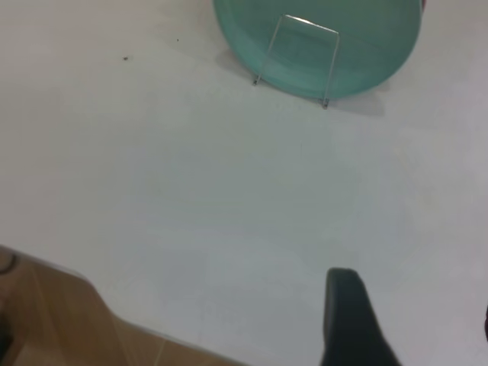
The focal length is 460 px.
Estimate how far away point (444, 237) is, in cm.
47.1
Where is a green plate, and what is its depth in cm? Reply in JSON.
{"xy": [365, 31], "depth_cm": 49.6}
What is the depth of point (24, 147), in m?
0.47
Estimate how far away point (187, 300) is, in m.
0.42
